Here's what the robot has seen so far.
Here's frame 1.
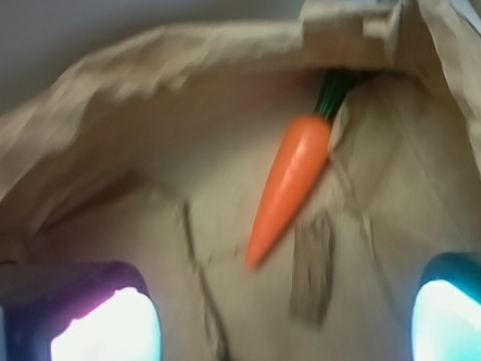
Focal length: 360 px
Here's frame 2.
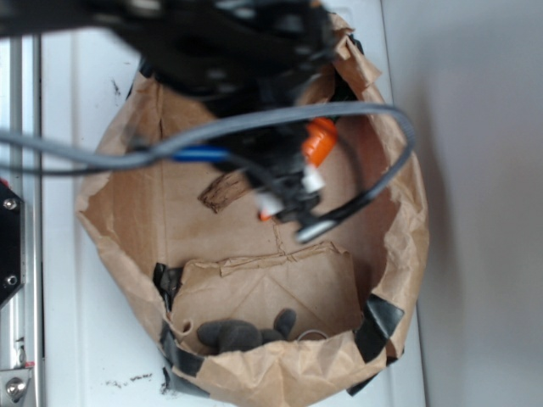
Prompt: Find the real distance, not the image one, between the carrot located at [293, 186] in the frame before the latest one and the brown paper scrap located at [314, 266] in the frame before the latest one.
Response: 1.9 inches.

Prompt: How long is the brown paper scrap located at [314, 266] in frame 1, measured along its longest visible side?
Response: 2.5 inches.

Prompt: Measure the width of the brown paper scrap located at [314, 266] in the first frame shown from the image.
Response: 0.9 inches.

